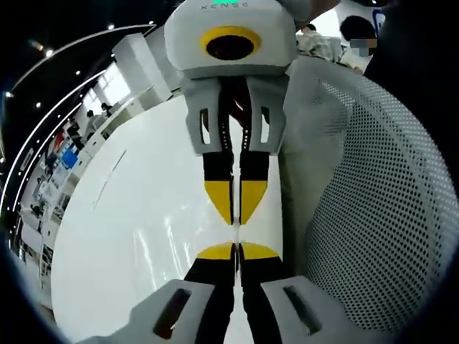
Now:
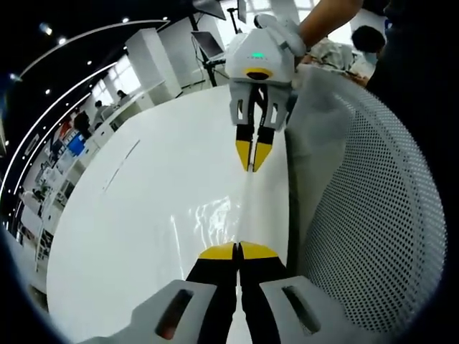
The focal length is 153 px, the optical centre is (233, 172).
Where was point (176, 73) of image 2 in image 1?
[165, 77]
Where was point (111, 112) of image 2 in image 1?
[102, 120]
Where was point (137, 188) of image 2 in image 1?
[124, 201]
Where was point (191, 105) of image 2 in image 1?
[177, 109]
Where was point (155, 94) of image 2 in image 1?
[145, 100]
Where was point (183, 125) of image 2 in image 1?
[168, 130]
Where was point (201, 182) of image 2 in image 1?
[186, 193]
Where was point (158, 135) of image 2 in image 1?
[144, 142]
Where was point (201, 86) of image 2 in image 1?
hidden
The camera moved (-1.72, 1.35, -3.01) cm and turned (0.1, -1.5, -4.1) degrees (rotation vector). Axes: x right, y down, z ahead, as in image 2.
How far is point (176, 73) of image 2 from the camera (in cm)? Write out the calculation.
Same point in image 1: (165, 77)
Lens distortion: too large to triangulate
Estimated depth ≈ 418.8 cm
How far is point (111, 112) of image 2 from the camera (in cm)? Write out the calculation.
Same point in image 1: (102, 120)
Lens distortion: too large to triangulate
Estimated depth ≈ 279.1 cm
